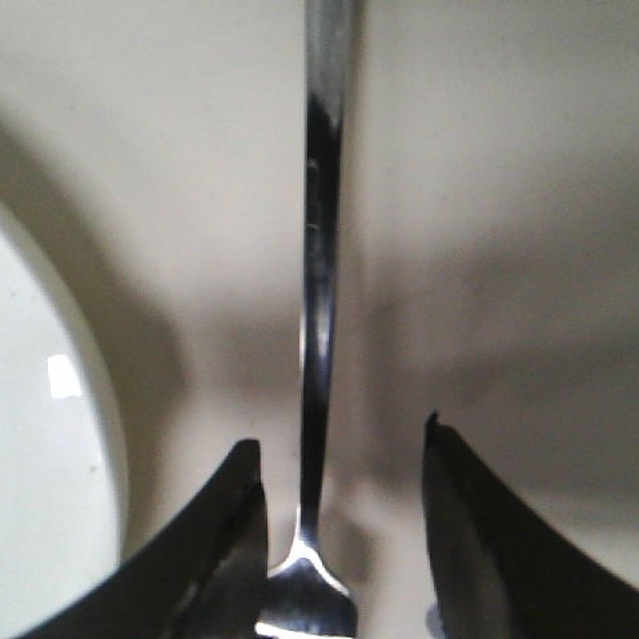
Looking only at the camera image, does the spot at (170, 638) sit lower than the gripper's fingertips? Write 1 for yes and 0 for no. 1
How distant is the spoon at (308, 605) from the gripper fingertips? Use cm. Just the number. 3.8
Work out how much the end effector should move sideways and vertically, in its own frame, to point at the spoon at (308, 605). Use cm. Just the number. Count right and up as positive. (-0.8, -3.6)
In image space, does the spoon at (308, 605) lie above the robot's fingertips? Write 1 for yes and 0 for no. 0
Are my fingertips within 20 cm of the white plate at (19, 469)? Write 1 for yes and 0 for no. 1
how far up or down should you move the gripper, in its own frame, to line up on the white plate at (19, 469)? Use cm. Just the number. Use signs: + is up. -2.1
